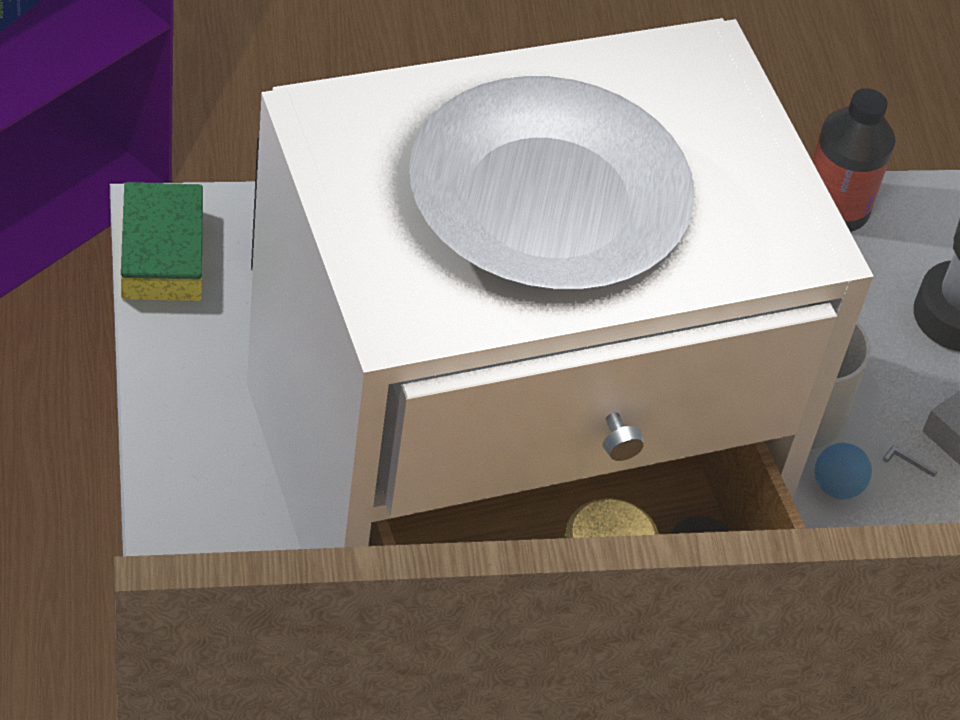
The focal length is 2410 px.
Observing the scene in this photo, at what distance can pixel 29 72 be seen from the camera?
2.927 meters

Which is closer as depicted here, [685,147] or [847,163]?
[685,147]

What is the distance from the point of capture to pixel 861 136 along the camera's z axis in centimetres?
199.3

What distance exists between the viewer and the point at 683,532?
1.803m

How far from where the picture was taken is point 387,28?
3.473 metres

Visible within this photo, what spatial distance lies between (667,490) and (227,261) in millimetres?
414

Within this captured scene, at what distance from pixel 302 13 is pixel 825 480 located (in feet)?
5.874

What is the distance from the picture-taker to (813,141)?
134.77 inches

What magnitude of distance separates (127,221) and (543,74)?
16.90 inches

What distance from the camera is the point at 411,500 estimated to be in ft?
5.299

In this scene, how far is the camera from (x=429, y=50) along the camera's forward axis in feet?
11.333

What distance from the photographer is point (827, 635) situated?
1.276 meters

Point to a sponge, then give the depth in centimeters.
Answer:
(162,241), 193.7 centimeters

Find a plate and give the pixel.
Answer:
(552, 182)

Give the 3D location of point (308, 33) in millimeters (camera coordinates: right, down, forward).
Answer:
(-246, -468, 3449)

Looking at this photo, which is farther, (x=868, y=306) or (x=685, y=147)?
(x=868, y=306)

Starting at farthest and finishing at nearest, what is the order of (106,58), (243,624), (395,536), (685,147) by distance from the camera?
(106,58), (395,536), (685,147), (243,624)

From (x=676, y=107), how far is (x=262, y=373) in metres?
0.385

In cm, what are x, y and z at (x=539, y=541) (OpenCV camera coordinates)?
(3.0, 9.1, 120.6)
